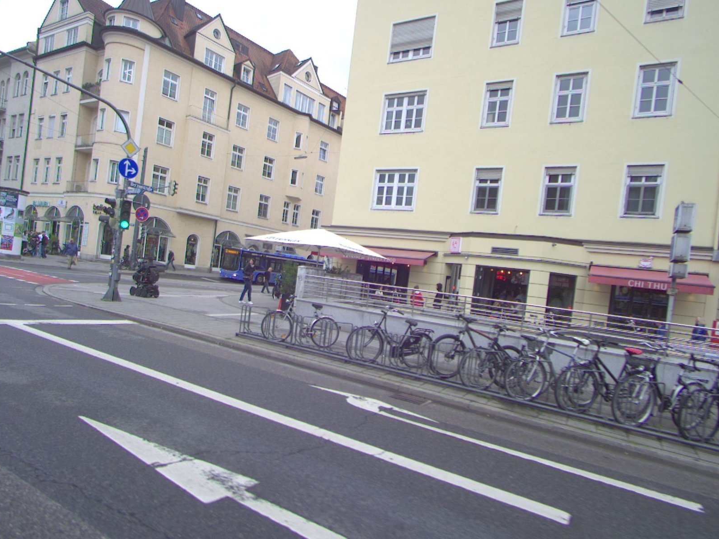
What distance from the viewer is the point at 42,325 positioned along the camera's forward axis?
26.4 ft

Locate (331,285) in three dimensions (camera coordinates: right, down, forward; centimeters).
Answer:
(-97, 54, 1493)

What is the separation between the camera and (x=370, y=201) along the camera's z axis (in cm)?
2260

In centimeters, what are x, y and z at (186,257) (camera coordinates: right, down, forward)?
(-1528, -105, 3831)

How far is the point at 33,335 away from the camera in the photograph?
7.13 meters

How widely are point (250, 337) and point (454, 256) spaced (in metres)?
12.5

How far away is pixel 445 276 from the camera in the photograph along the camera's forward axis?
803 inches

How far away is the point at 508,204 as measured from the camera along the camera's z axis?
19493 mm

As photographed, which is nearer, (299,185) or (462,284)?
(462,284)

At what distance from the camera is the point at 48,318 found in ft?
28.9

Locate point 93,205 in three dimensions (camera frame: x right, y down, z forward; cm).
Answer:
(-2059, -479, 3332)

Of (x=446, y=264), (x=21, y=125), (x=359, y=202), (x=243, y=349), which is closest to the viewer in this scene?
(x=243, y=349)

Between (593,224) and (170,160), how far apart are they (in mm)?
31965

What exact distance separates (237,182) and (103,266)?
14782mm

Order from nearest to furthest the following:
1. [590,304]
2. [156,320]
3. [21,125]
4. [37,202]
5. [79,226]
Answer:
[156,320]
[590,304]
[79,226]
[37,202]
[21,125]

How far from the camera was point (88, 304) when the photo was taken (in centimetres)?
1190

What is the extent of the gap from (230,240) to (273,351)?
36.1m

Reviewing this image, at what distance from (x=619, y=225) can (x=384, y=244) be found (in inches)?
383

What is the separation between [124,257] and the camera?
3093cm

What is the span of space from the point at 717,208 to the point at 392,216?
1223 centimetres

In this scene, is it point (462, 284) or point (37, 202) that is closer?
point (462, 284)

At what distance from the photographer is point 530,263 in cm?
1788

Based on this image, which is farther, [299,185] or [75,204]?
[299,185]
